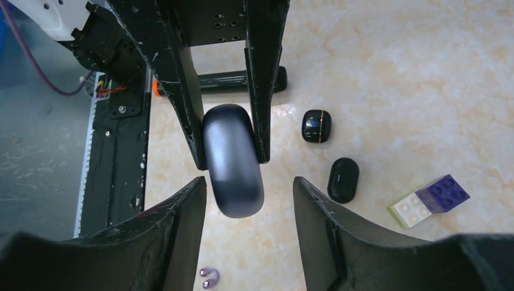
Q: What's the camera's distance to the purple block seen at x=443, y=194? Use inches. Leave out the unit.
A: 11.4
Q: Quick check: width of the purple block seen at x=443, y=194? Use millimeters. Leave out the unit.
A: 42
